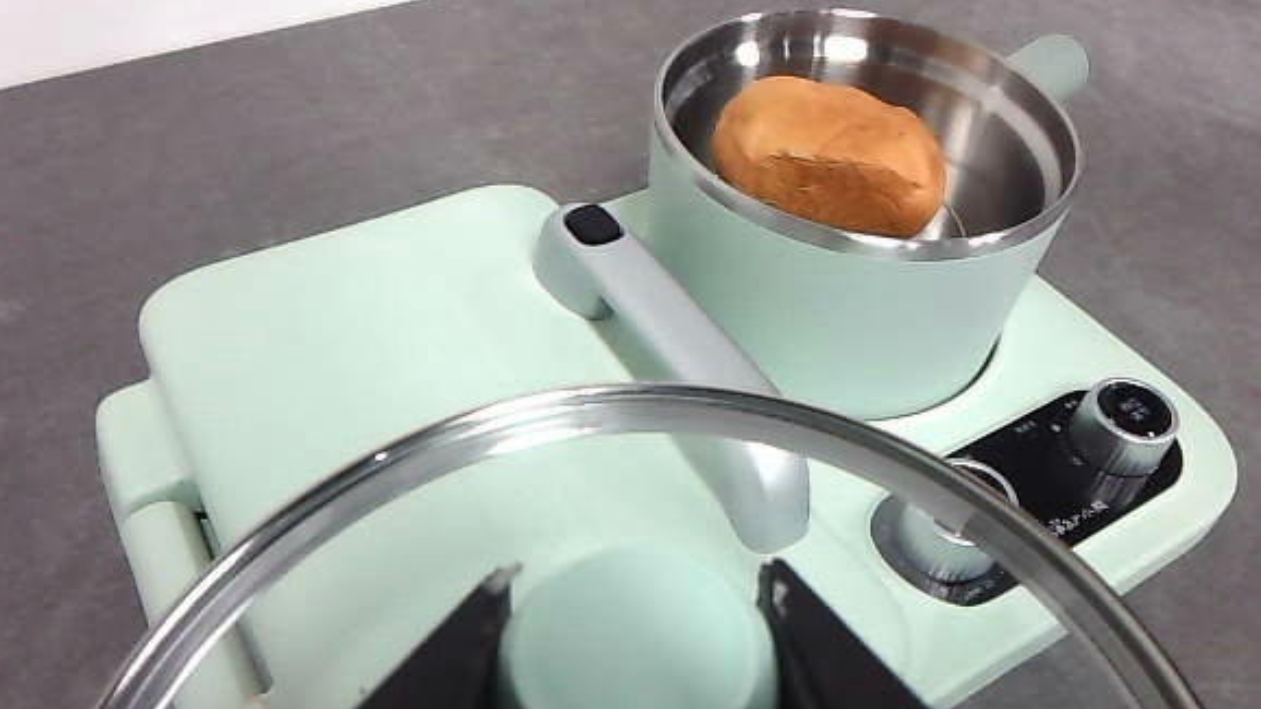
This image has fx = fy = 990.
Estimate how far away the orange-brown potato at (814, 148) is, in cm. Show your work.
Real span ≈ 9.0 cm
Edges: (718, 120), (946, 188)
Span in pixels = √((946 − 718)² + (188 − 120)²) = 238 px
Distance = focal length × real span / span in pixels = 990 × 9.0 / 238 = 37.4 cm
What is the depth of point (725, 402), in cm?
18.5
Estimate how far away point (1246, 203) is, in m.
0.589
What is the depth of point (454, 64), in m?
0.636
